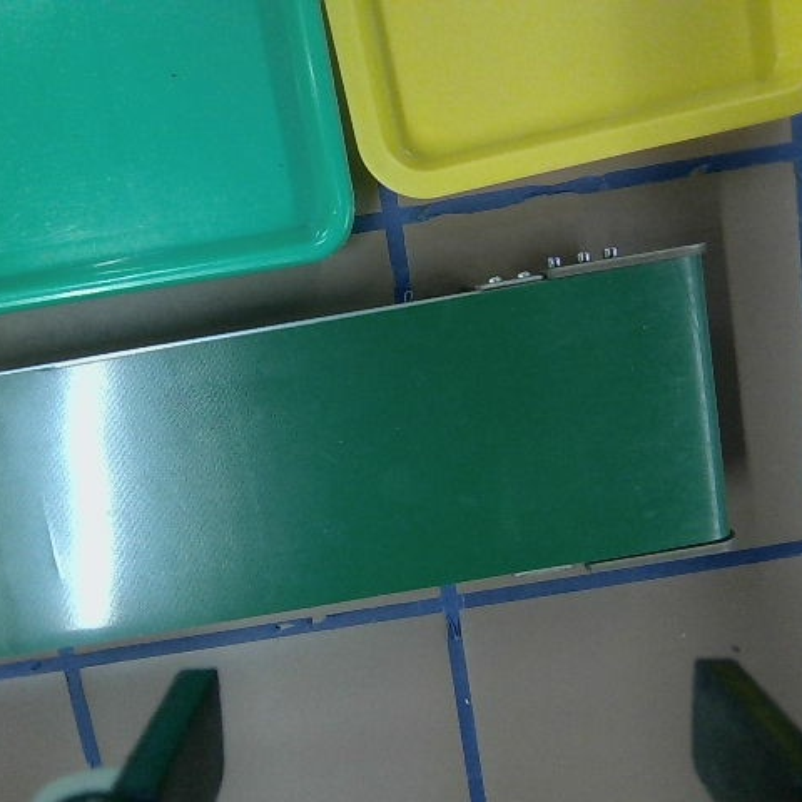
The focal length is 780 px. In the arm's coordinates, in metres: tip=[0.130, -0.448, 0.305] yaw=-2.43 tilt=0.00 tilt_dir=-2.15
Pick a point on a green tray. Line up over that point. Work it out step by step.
Green tray: pixel (92, 146)
Going straight down, the gripper lands at: (417, 462)
Gap right in the picture ≈ -0.177 m
Gap up in the picture ≈ 0.175 m
Picture right, in the arm's axes = (cos(yaw), sin(yaw)) = (cos(-2.43), sin(-2.43)) = (-0.757, -0.653)
Picture up, in the arm's axes = (-sin(yaw), cos(yaw)) = (0.653, -0.757)
Move = gap right * picture right + gap up * picture up = -0.177 * (-0.757, -0.653) + 0.175 * (0.653, -0.757) = (0.248, -0.017) m
Target = tip + move = (0.130, -0.448) + (0.248, -0.017) = (0.378, -0.465) m
Distance to move = sqrt(0.248^2 + (-0.017)^2) = 0.249 m
Lined up already (within 0.02 m)? 0.249 >= 0.02, so no
